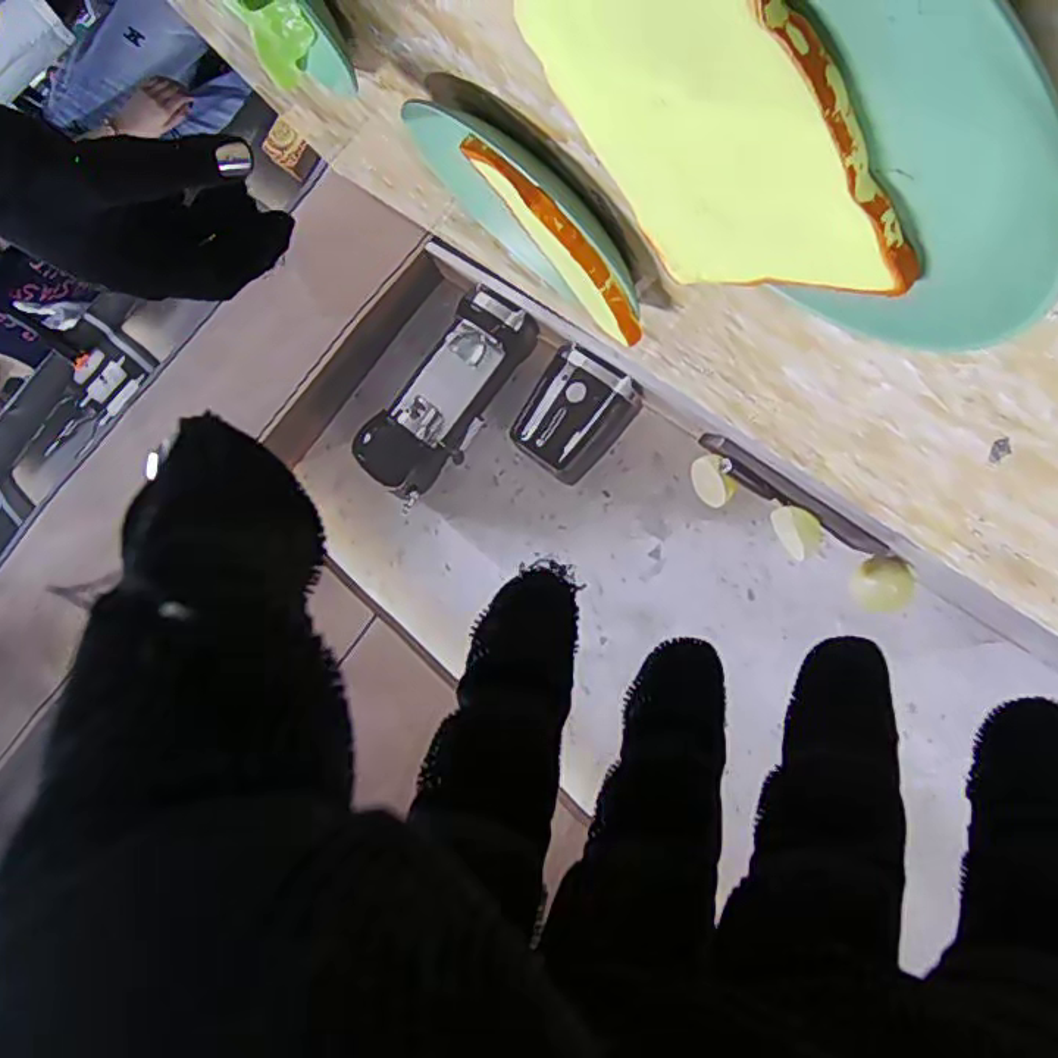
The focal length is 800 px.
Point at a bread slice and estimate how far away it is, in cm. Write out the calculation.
Location: (584, 269)
Endpoints: (479, 138), (638, 340)
Size in pixels = sqrt((638 - 479)**2 + (340 - 138)**2) = 257 px
Real size ~ 13.9 cm
Distance = focal length * real size / size in pixels = 800 * 13.9 / 257 = 43.3 cm
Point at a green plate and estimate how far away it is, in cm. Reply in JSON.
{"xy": [936, 56], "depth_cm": 16.3}
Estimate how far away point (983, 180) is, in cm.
18.3
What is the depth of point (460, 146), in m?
0.443
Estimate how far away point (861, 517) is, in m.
0.579
